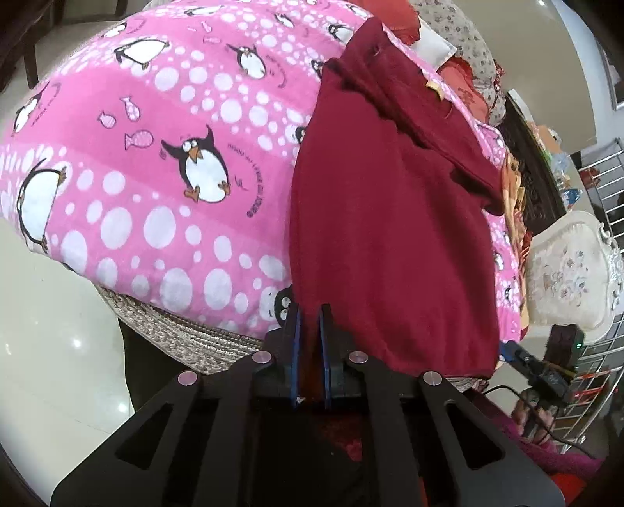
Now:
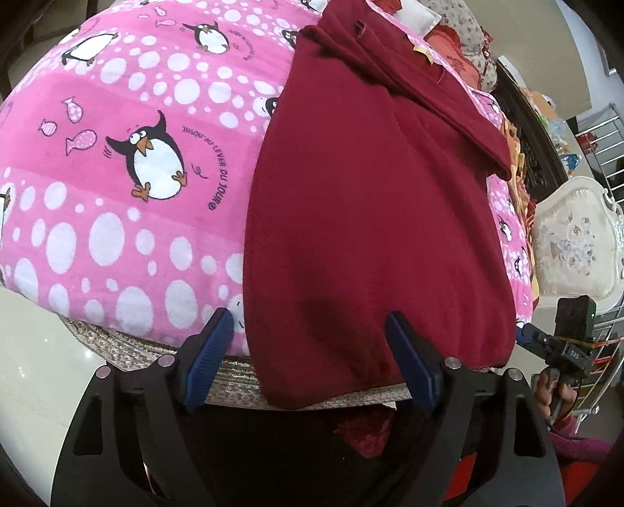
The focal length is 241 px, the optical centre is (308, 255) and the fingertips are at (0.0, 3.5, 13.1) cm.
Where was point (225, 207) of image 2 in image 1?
[260, 216]
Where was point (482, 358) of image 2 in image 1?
[464, 369]
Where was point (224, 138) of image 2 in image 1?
[261, 158]
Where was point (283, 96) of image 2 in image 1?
[310, 125]
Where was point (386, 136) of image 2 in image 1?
[392, 168]
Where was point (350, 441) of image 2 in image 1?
[335, 443]
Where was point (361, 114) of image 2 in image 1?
[373, 147]
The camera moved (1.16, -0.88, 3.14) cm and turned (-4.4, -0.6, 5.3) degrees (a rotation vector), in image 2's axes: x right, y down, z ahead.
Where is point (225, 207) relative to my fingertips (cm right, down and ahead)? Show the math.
Same point in image 1: (260, 216)
Lens distortion: small
With the camera's turn undone = (260, 216) rotated by (4.4, 0.6, -5.3) degrees = (258, 201)
Shift in x = 258 − 225 = 33 px
Pixels from centre = 258 − 308 = -50 px
Depth = (focal length × move right − pixels from centre × move ahead) / shift = (241 × 1.16 − (-50) × 3.14) / 33 = (279.56 − (-157)) / 33 = 436.56 / 33 = 13.2 cm
Right of the camera ≈ -4.8 cm
Down from the camera ≈ -2.8 cm
From the fingertips = (right, down, depth) − fingertips = (-4.8, -2.8, 13.2) − (0.0, 3.5, 13.1) = (-4.8, -6.3, 0.1) cm
Between the fingers? no
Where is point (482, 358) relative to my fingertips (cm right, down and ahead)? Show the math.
Same point in image 1: (464, 369)
Lens distortion: significant, but it mostly cancels in the depth
With the camera's turn undone = (464, 369) rotated by (4.4, 0.6, -5.3) degrees = (472, 333)
Shift in y = 333 − 358 = -25 px
Pixels from centre = 333 − 255 = 78 px
Depth = (focal length × move down − pixels from centre × move ahead) / shift = (241 × (-0.88) − 78 × 3.14) / (-25) = (-212.08 − 244.92) / (-25) = -457 / (-25) = 18.3 cm
Right of the camera ≈ 17.9 cm
Down from the camera ≈ 10.7 cm
From the fingertips = (right, down, depth) − fingertips = (17.9, 10.7, 18.3) − (0.0, 3.5, 13.1) = (17.9, 7.2, 5.2) cm
Between the fingers? no
